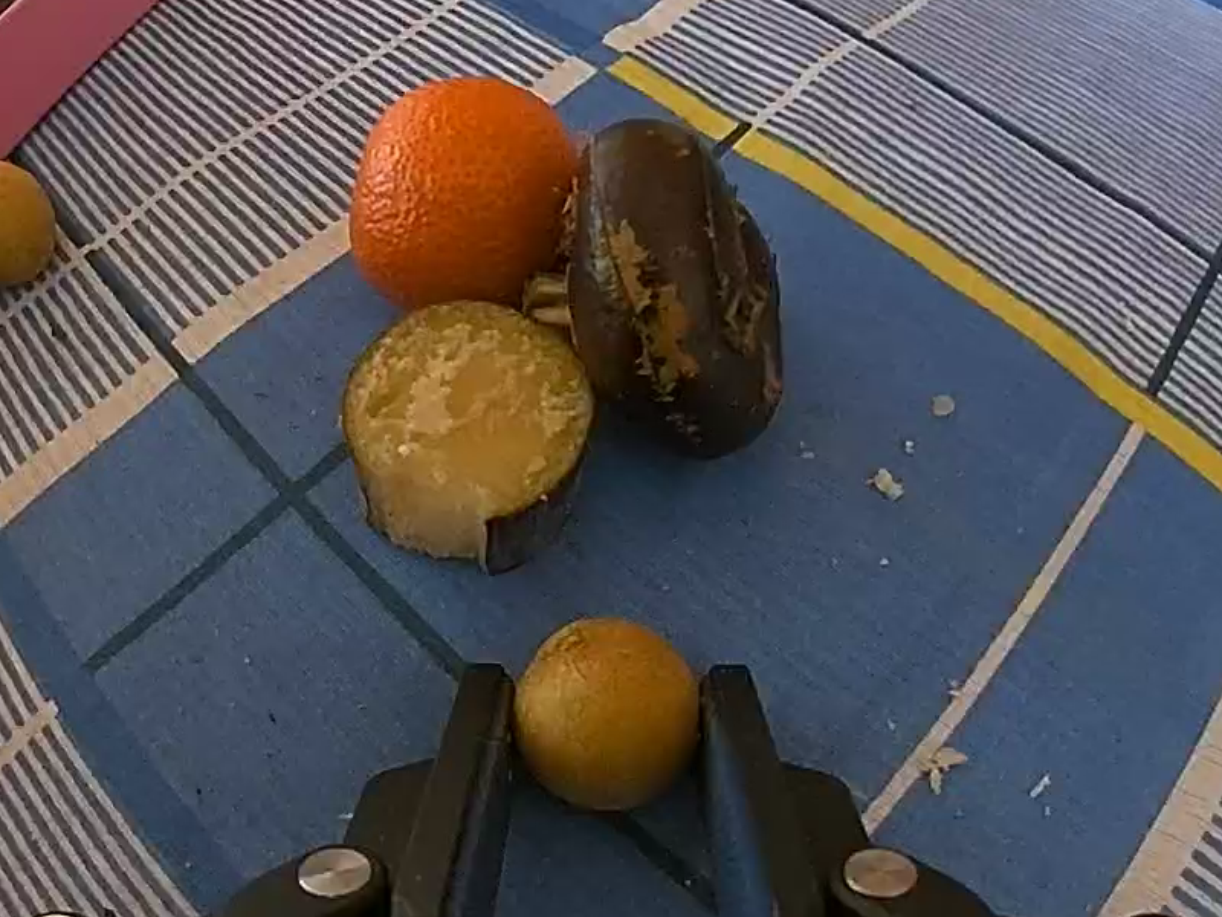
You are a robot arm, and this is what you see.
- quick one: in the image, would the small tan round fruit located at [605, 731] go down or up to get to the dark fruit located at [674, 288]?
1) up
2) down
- 1
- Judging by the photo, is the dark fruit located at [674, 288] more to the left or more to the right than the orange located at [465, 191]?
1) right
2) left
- 1
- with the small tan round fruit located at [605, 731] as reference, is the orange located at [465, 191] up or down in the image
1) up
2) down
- 1
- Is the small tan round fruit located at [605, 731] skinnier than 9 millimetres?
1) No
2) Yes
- 1
